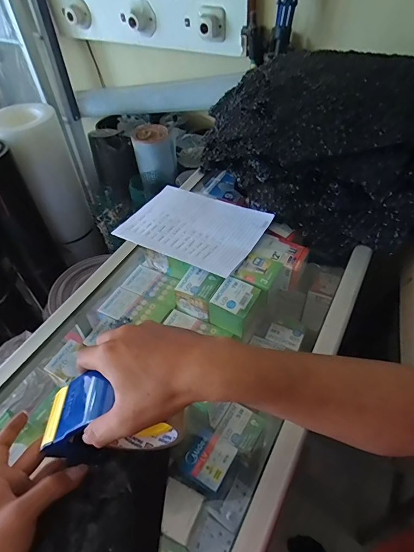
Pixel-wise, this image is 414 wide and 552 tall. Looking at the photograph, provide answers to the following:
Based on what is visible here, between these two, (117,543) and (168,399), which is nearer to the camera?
(168,399)

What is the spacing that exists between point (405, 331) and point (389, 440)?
298mm

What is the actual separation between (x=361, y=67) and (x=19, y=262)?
1277mm

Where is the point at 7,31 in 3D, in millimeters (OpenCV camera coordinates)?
(-772, -947, 1402)

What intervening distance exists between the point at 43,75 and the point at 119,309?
4.394 feet

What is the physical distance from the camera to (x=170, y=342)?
0.287m

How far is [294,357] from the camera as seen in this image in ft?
0.981

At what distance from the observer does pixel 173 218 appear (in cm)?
69.2

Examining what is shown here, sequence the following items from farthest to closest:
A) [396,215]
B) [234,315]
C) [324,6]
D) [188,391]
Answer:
[324,6], [396,215], [234,315], [188,391]

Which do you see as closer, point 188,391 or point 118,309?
point 188,391

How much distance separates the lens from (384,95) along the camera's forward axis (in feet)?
1.974

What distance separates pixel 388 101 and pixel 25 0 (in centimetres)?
142.6

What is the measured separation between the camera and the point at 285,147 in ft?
1.988

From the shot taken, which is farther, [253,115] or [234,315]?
[253,115]

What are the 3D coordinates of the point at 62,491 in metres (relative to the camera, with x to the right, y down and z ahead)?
(-0.124, 0.185, 0.311)

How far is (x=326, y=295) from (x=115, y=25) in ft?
4.103

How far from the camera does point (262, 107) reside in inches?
25.63

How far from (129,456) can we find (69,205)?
1.278 meters

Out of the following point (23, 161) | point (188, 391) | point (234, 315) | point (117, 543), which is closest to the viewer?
point (188, 391)

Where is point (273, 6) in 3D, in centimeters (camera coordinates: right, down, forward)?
(18.4, -74.8, 100.2)

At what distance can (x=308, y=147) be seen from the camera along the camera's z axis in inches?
23.40

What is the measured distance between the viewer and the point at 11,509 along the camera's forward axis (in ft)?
0.941

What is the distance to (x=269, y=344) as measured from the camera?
2.097 ft
